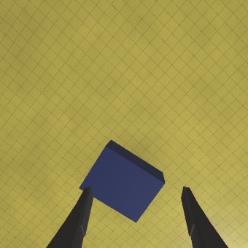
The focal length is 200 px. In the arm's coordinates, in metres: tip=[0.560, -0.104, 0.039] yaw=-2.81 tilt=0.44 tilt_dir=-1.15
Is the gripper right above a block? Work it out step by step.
Block: at (123, 181)
Going straight down, the gripper lands at: (138, 177)
Gap right in the picture ≈ -0.012 m
Gap up in the picture ≈ -0.003 m
Picture right, in the arm's axes = (cos(yaw), sin(yaw)) = (cos(-2.81), sin(-2.81)) = (-0.946, -0.326)
Picture up, in the arm's axes = (-sin(yaw), cos(yaw)) = (0.326, -0.946)
Move = gap right × picture right + gap up × picture up = -0.012 × (-0.946, -0.326) + (-0.003) × (0.326, -0.946) = (0.010, 0.007) m
Goal = tip + move = (0.560, -0.104) + (0.010, 0.007) = (0.570, -0.097) m
Distance to move = √(0.010² + 0.007²) = 0.012 m
Lined up (within 0.02 m)? 0.012 < 0.02, so yes
